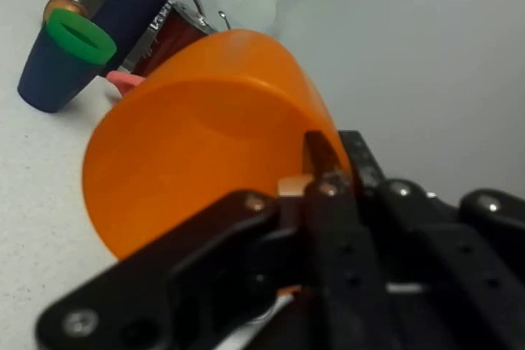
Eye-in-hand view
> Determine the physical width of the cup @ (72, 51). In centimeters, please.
7 cm, roughly.
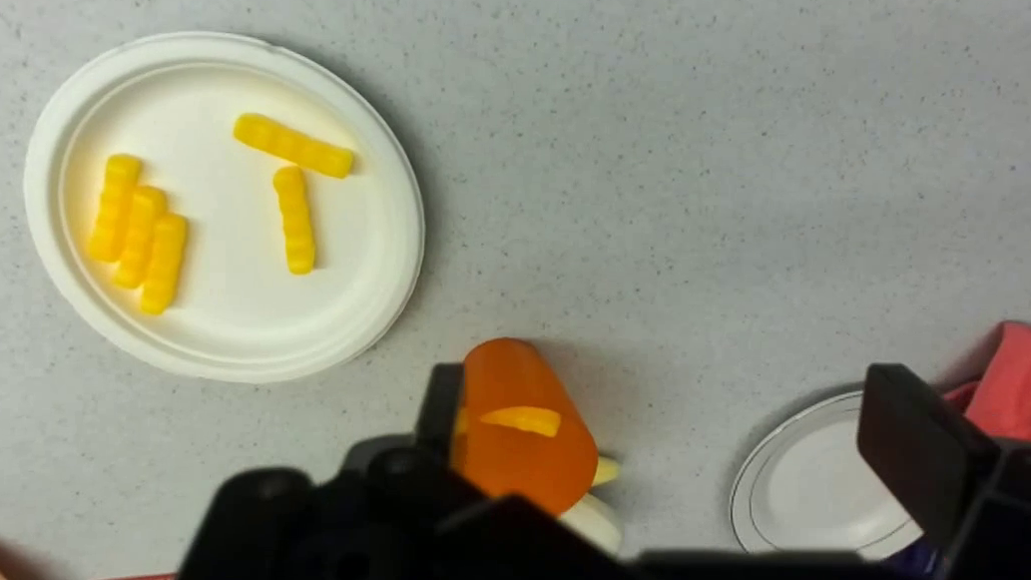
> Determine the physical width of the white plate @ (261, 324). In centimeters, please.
18 cm, roughly.
